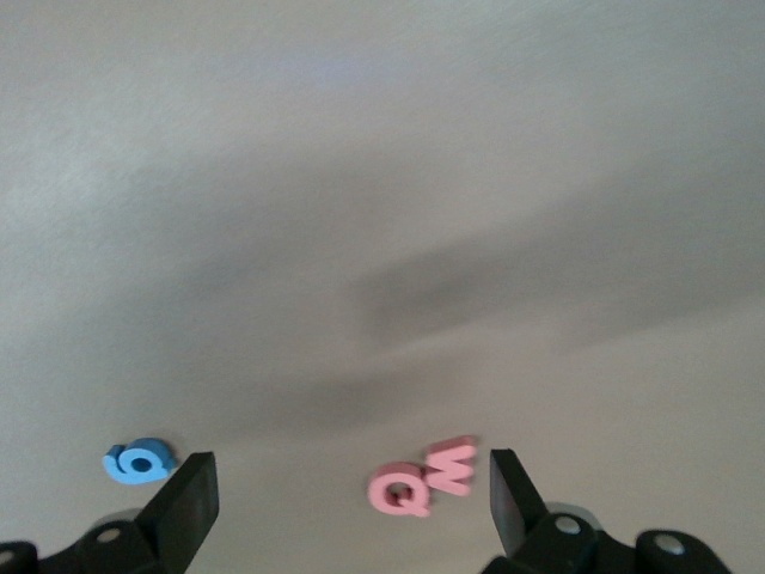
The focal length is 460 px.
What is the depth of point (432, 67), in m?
0.179
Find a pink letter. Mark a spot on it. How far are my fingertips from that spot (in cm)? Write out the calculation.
Where the fingertips would meet: at (354, 457), depth ≈ 16.4 cm
Pink letter: at (412, 499), depth ≈ 25.5 cm
Ahead = object depth - fingertip depth = 25.5 - 16.4 = 9.1 cm
Right of the fingertips ≈ 2.6 cm
Down from the fingertips ≈ 5.7 cm
Total distance = sqrt(ahead^2 + right^2 + down^2) = sqrt(9.1^2 + 2.6^2 + 5.7^2) = 11.0 cm
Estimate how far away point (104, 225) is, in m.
0.205
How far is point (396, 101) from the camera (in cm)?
18.4
